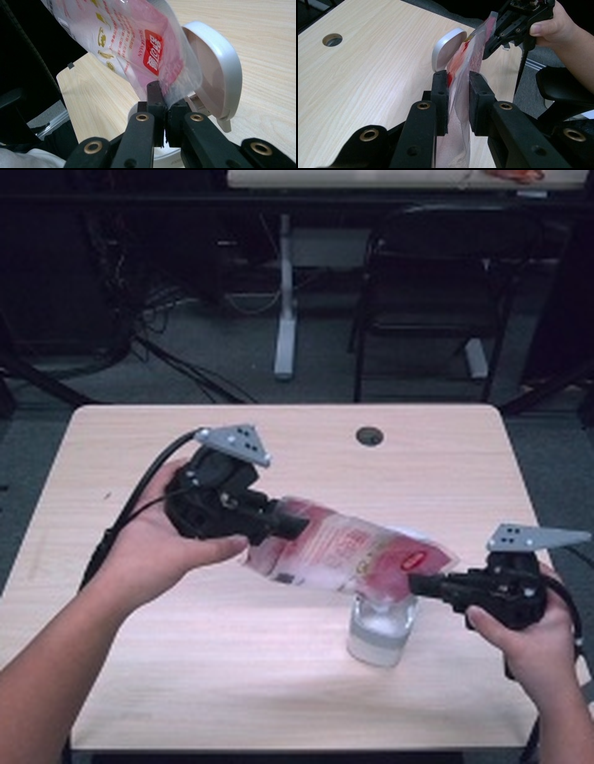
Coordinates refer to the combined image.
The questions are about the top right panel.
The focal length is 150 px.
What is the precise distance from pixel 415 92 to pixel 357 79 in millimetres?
146

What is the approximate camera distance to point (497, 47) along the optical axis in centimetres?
24.1

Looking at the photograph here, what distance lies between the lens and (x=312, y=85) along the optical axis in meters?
0.348

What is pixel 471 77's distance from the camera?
10.1cm

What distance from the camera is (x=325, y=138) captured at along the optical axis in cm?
30.1

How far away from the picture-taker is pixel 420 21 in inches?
19.26

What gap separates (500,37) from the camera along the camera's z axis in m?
0.227

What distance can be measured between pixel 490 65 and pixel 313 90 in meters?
0.447

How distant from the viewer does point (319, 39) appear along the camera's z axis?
0.410 metres

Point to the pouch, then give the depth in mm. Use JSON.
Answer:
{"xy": [472, 52], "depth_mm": 111}

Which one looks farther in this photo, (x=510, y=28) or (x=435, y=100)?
(x=510, y=28)

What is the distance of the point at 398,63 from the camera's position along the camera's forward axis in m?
0.406

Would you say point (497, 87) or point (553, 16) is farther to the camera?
point (497, 87)

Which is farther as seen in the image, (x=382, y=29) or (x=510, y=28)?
(x=382, y=29)

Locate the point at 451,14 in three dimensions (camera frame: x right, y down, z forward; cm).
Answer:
(4.7, -61.6, 133.8)

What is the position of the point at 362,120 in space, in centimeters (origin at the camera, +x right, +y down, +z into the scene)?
(-18.0, 7.9, 32.6)

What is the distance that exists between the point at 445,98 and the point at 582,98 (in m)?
0.416

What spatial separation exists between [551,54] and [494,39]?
1473 millimetres
